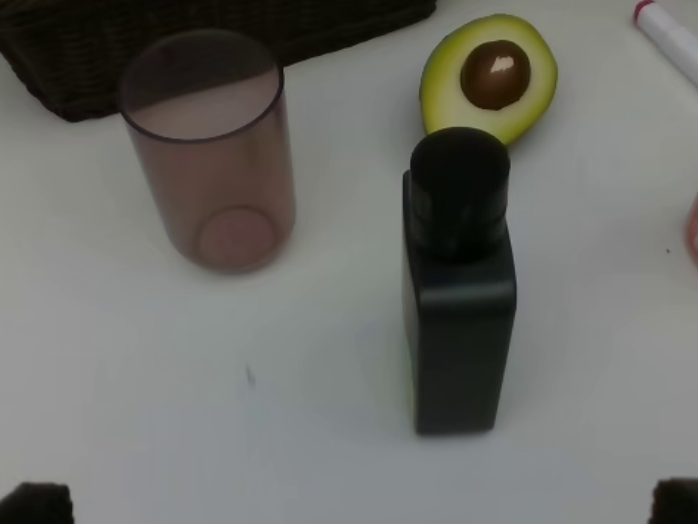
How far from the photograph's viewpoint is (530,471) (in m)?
0.369

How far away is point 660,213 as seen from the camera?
17.99 inches

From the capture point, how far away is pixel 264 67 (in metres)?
0.369

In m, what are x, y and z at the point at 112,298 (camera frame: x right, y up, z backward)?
(-0.112, -0.018, -0.425)

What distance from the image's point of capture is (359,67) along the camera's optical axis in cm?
52.9

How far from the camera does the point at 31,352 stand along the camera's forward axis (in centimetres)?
40.6

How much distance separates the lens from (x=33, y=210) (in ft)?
1.507

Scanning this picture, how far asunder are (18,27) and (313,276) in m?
0.181

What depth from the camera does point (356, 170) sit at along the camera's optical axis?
0.477m

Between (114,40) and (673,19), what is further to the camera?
(673,19)

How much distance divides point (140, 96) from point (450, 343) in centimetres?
15.9

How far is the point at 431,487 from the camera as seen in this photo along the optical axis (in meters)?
0.365

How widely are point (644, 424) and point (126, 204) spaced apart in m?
0.272

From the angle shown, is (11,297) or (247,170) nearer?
(247,170)

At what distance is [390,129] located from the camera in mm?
497

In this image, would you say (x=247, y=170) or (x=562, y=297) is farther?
(x=562, y=297)

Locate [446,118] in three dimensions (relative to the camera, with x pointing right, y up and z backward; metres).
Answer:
(0.049, 0.073, -0.458)

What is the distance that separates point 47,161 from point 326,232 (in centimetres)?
15.8

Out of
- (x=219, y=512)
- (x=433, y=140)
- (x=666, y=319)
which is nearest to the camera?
(x=433, y=140)

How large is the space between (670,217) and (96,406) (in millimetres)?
292

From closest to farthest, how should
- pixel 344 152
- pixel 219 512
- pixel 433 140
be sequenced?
pixel 433 140, pixel 219 512, pixel 344 152

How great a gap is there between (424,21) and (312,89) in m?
0.089

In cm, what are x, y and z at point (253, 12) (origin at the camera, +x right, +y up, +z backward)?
(-5.1, 13.2, -48.2)
